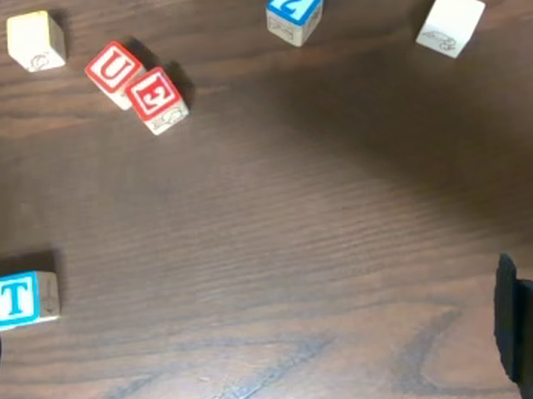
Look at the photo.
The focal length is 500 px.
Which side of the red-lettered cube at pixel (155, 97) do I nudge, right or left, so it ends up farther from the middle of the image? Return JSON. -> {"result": "right"}
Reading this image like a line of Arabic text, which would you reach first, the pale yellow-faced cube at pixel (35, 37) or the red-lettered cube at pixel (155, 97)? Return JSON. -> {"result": "the red-lettered cube"}
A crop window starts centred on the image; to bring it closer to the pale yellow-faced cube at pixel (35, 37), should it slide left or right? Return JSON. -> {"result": "left"}
